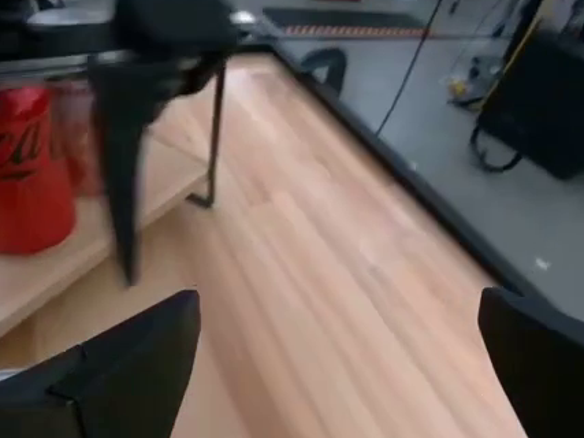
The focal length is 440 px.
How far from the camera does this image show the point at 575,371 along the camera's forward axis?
7.3cm

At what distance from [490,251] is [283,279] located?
0.216 m

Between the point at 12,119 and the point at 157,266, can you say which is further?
the point at 157,266

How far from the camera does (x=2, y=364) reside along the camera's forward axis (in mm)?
291

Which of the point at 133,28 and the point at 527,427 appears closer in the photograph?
the point at 527,427

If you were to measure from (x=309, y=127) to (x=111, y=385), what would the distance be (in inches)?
21.43

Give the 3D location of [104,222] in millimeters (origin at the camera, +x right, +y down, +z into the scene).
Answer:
(-145, 3, 346)

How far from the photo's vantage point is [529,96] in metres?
2.192

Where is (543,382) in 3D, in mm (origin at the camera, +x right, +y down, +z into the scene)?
(47, 31, 81)

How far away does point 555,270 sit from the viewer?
5.733ft

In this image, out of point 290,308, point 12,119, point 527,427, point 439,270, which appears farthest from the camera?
point 439,270

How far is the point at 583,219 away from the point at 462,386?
213.7 cm

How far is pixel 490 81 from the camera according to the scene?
3005 millimetres

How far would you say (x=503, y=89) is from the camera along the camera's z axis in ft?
7.434

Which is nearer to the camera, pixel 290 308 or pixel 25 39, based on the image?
pixel 25 39

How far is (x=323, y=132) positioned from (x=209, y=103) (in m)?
0.155

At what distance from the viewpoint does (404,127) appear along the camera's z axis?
244.1 centimetres

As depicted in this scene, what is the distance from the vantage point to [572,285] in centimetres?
170.5

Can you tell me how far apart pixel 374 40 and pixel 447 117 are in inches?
44.10

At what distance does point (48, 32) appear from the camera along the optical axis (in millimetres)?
160

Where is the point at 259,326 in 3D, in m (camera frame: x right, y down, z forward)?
(-0.025, 0.084, 0.346)

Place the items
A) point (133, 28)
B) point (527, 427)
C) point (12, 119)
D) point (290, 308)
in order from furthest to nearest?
point (290, 308)
point (12, 119)
point (133, 28)
point (527, 427)

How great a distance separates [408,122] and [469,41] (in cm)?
180.0
